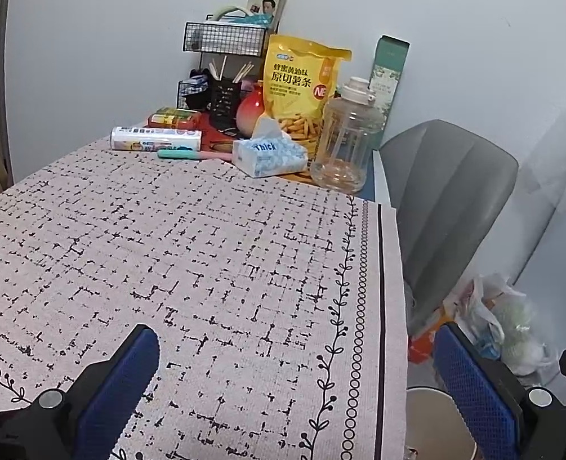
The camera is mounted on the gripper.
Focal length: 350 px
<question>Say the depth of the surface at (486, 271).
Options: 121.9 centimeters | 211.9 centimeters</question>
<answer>121.9 centimeters</answer>
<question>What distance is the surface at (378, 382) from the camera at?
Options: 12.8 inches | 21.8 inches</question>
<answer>12.8 inches</answer>
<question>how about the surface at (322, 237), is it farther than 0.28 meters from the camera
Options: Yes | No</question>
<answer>Yes</answer>
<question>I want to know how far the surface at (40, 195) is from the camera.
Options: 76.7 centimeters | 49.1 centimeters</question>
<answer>49.1 centimeters</answer>
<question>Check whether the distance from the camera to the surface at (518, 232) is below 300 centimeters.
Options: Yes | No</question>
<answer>Yes</answer>
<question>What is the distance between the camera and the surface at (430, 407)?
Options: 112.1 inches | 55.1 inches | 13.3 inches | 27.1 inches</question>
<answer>27.1 inches</answer>
